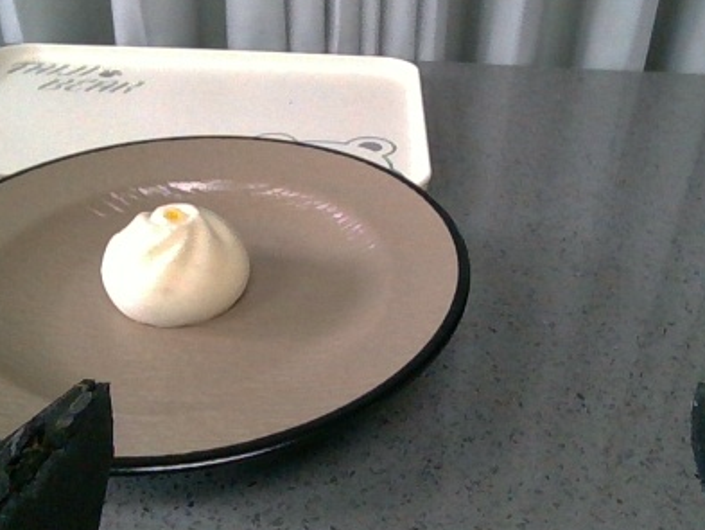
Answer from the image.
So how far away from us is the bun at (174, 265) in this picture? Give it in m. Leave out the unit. 0.268
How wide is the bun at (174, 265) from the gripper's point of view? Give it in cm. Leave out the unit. 5.6
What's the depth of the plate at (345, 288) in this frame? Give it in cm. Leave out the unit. 30.0
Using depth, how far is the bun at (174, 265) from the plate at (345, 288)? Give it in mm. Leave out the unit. 73
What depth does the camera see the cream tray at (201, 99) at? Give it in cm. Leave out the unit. 58.4
